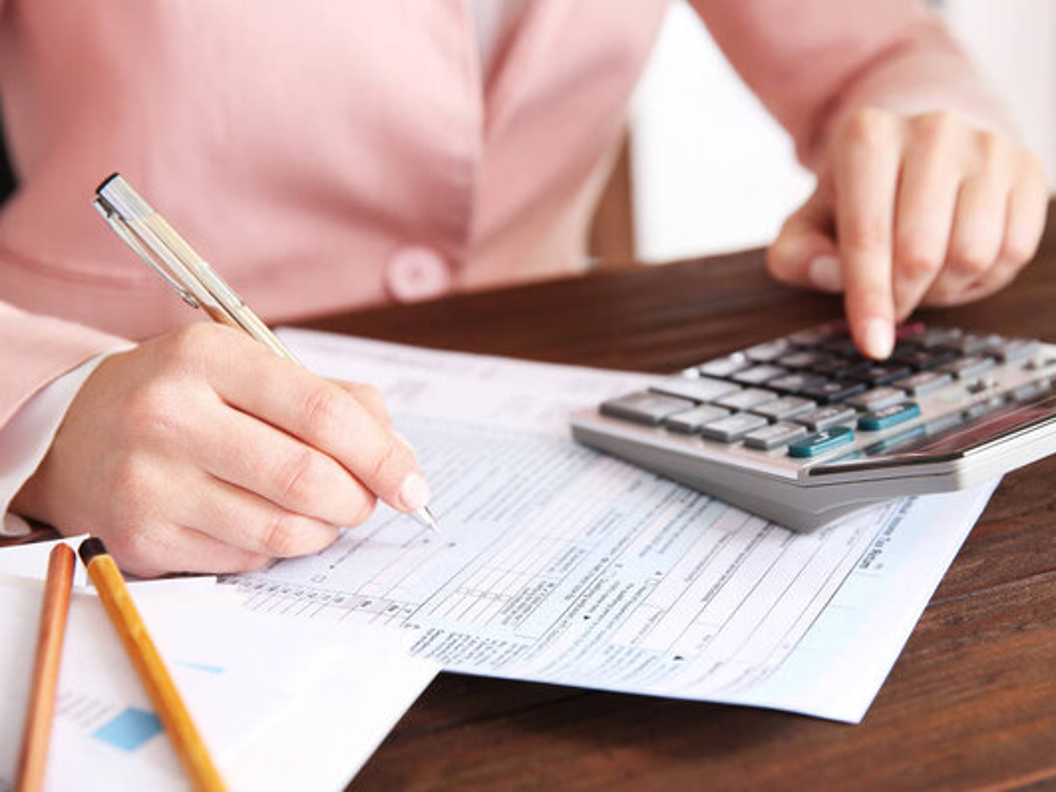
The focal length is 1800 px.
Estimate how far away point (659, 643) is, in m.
0.430
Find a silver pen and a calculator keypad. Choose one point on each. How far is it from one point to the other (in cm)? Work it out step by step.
Silver pen: pixel (187, 269), depth ≈ 48.7 cm
Calculator keypad: pixel (828, 391), depth ≈ 53.4 cm
Gap across the image ≈ 18.3 cm
Depth gap = 53.4 - 48.7 = 4.7 cm
Straight-line distance = √(gap across the image² + depth gap²) = √(18.3² + 4.7²) = 18.9 cm
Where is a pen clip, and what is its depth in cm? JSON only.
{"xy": [142, 249], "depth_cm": 48.9}
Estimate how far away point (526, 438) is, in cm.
56.3
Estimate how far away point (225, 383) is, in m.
0.475
